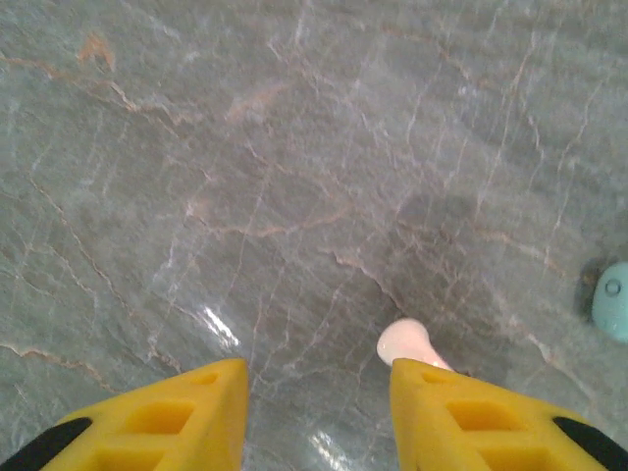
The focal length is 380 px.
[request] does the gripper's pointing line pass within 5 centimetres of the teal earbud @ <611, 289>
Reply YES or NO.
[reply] NO
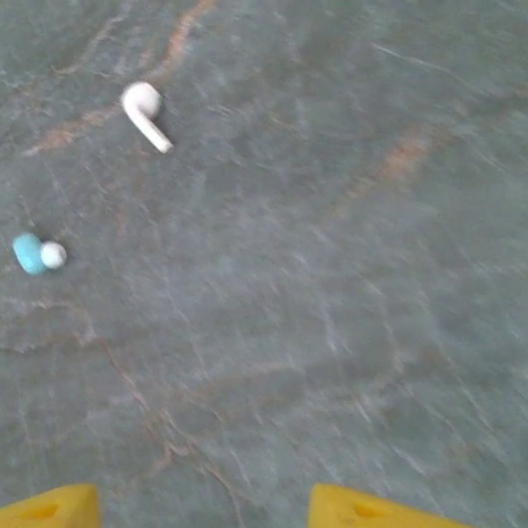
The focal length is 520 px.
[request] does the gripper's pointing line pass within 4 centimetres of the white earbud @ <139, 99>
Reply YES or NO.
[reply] NO
